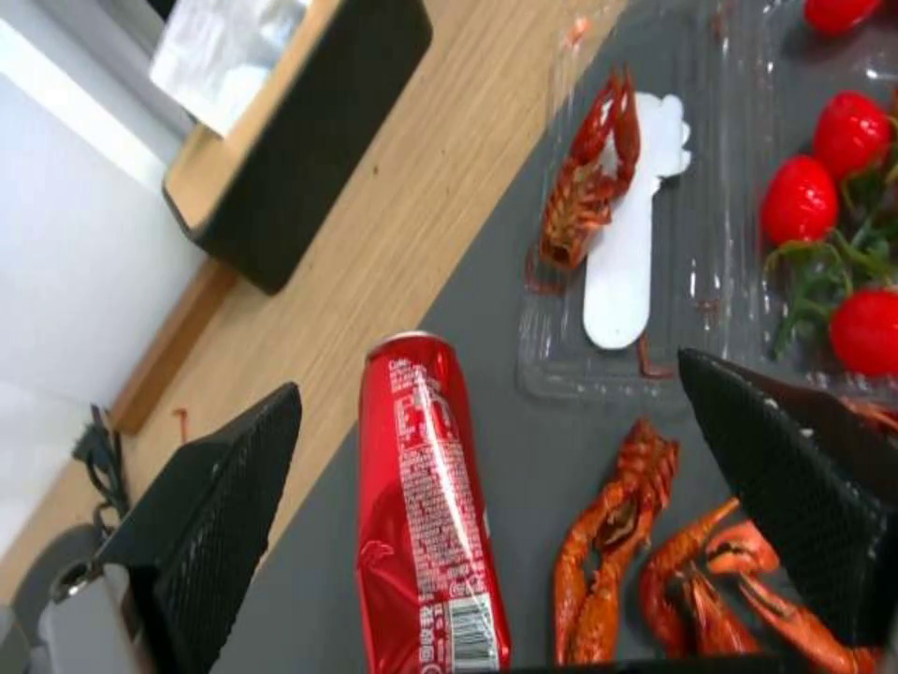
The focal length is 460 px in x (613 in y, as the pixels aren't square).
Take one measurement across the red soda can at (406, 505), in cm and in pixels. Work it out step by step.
Actual span ≈ 6.6 cm
Edges: (358, 511), (482, 497)
Apparent span = √((482 − 358)² + (511 − 497)²) = 125 px
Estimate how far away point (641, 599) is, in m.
0.191
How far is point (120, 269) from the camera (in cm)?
36.9
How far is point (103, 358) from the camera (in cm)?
39.4
